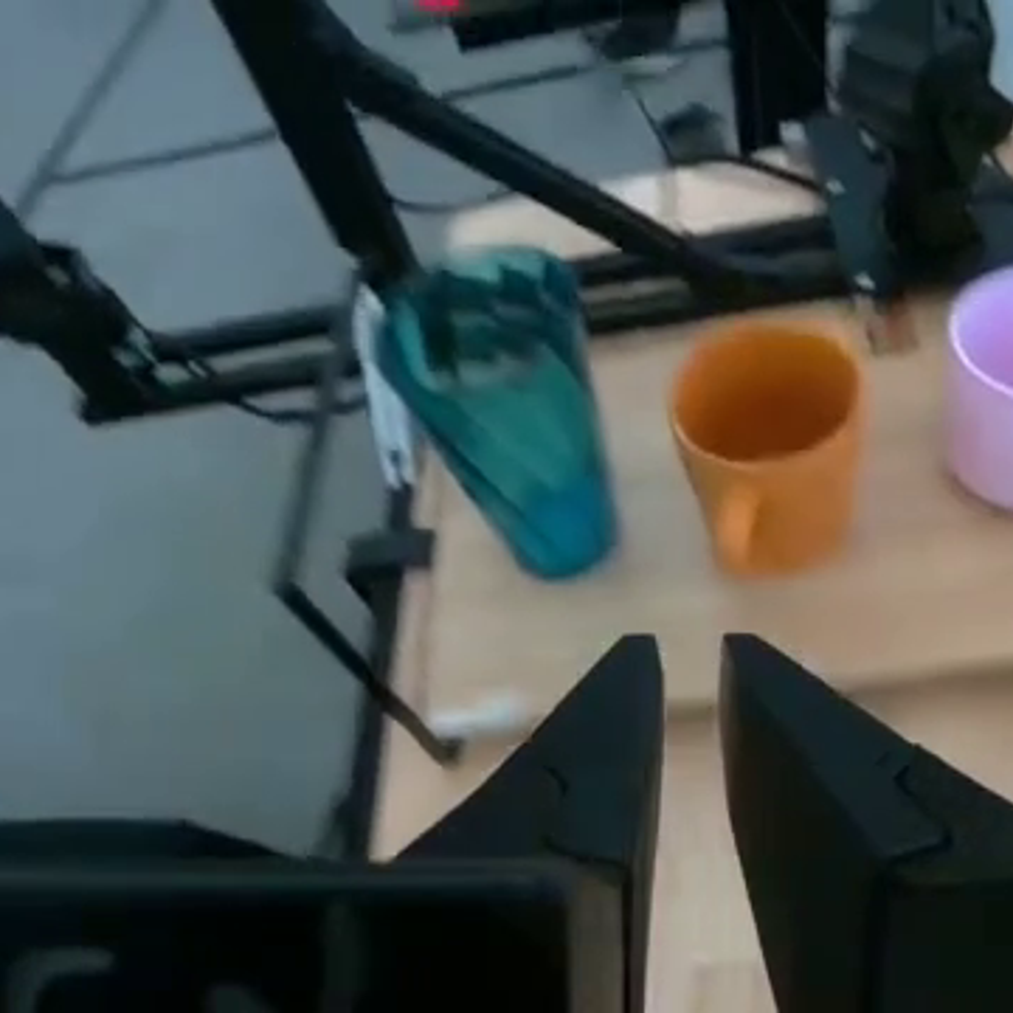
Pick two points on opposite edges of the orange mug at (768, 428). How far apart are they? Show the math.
Real size ≈ 12.2 cm
Edges: (768, 319), (768, 575)
Apparent size = 575 − 319 = 256 px
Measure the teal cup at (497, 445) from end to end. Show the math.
Real size ≈ 15.3 cm
Edges: (467, 255), (516, 561)
Apparent size = √((516 − 467)² + (561 − 255)²) = 310 px
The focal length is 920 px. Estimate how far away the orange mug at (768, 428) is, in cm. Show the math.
Distance from the camera = focal length × real size ÷ apparent size = 920 × 12.2 ÷ 256 = 43.8 cm
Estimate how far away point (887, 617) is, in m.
0.43
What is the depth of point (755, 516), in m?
0.40
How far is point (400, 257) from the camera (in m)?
0.59
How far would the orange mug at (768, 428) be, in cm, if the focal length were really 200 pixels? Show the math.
Distance from the camera = focal length × real size ÷ apparent size = 200 × 12.2 ÷ 256 = 9.5 cm
